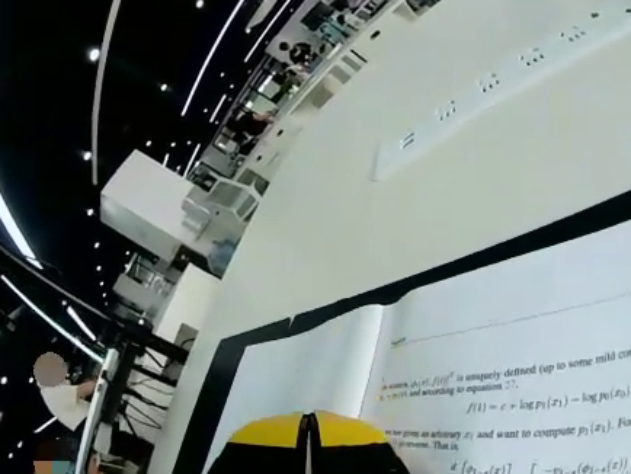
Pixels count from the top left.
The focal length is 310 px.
distance camera the spot at pixel <227, 327>
[A] 93 millimeters [B] 46 millimeters [C] 372 millimeters [D] 186 millimeters
[C] 372 millimeters
The spot at pixel <263, 149> or the spot at pixel <336, 214>: which one is farther away from the camera?
[A] the spot at pixel <263, 149> [B] the spot at pixel <336, 214>
[A] the spot at pixel <263, 149>
Along the camera's optical axis, how much farther is the spot at pixel <307, 304> than the spot at pixel <479, 165>?
[A] 157 millimeters [B] 36 millimeters [C] 75 millimeters
[C] 75 millimeters
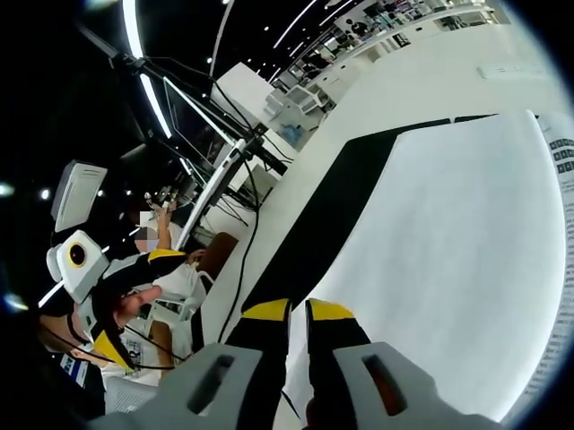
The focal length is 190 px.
distance camera the spot at pixel <365, 95>
[A] 587 millimeters [B] 385 millimeters [C] 166 millimeters [D] 252 millimeters
[B] 385 millimeters
The spot at pixel <247, 258> or the spot at pixel <375, 364>: which one is farther away from the camera?
[A] the spot at pixel <247, 258> [B] the spot at pixel <375, 364>
[A] the spot at pixel <247, 258>
Along the camera's optical axis, how much farther is the spot at pixel <315, 62> than the spot at pixel <239, 255>?
[A] 2060 millimeters [B] 3131 millimeters
[B] 3131 millimeters
